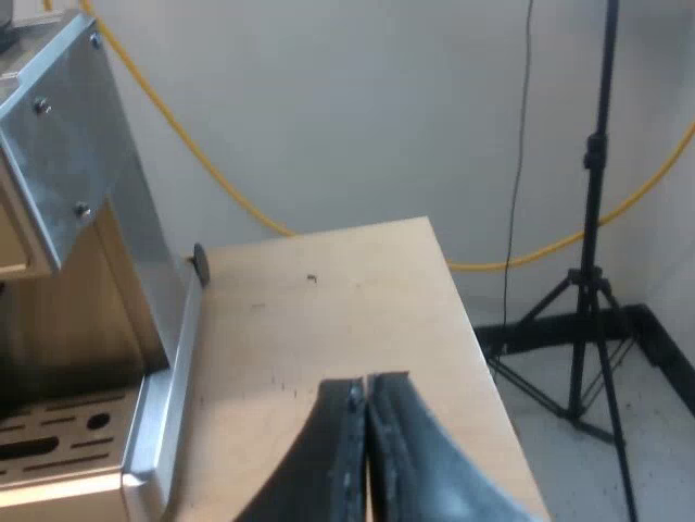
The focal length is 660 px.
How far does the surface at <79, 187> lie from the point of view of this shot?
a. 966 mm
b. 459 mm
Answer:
b. 459 mm
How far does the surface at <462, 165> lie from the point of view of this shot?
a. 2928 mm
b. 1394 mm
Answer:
b. 1394 mm
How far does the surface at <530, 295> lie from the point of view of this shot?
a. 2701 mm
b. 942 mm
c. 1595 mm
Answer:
c. 1595 mm
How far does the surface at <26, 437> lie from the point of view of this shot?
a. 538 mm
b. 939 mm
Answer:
a. 538 mm
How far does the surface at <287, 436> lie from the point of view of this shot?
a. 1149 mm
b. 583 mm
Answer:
b. 583 mm
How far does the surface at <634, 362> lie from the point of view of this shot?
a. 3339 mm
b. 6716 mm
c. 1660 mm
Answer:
c. 1660 mm
